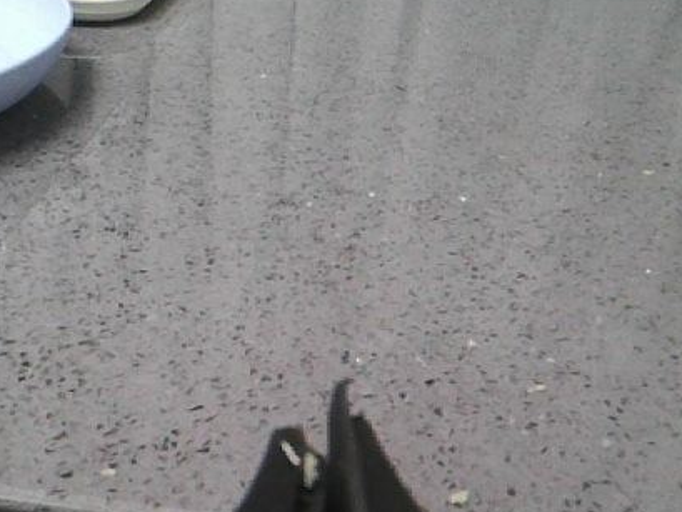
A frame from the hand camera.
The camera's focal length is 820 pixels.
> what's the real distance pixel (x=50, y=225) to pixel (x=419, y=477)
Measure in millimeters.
150 mm
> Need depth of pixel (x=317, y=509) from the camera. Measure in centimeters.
9.2 cm
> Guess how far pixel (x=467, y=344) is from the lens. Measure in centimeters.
23.7 cm
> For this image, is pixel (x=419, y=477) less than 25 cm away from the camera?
Yep
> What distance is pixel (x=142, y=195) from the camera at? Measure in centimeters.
29.1 cm
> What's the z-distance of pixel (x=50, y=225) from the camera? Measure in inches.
10.6 in
